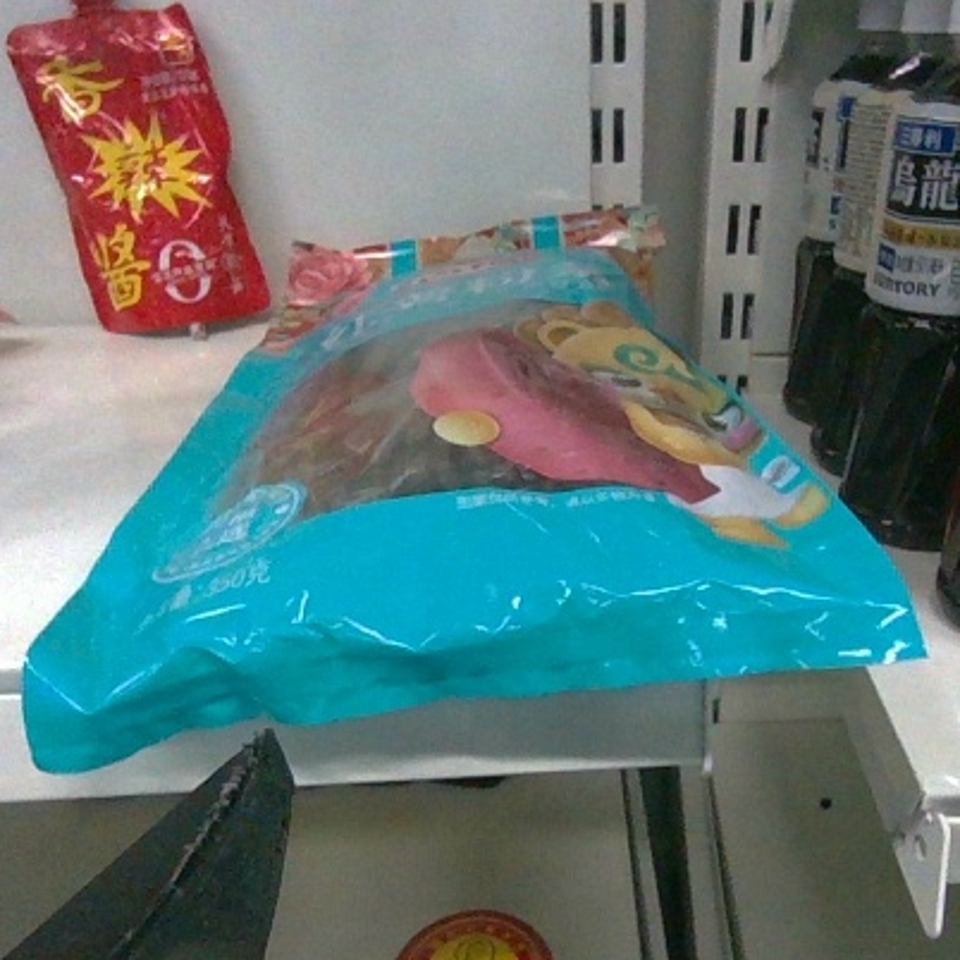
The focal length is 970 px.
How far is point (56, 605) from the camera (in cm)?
28.5
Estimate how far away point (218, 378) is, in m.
0.446
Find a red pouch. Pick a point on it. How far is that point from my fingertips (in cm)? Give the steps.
Where the fingertips would meet: at (675, 781), depth ≈ 10.0 cm
Red pouch: at (130, 173), depth ≈ 47.5 cm
Ahead = object depth − fingertip depth = 47.5 − 10.0 = 37.5 cm
Right of the fingertips ≈ -23.7 cm
Down from the fingertips ≈ -21.6 cm
Distance = √(ahead² + right² + down²) = √(37.5² + (-23.7)² + (-21.6)²) = 49.3 cm
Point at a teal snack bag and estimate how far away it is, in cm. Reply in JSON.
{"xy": [478, 519], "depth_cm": 24.0}
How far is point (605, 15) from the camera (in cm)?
48.4
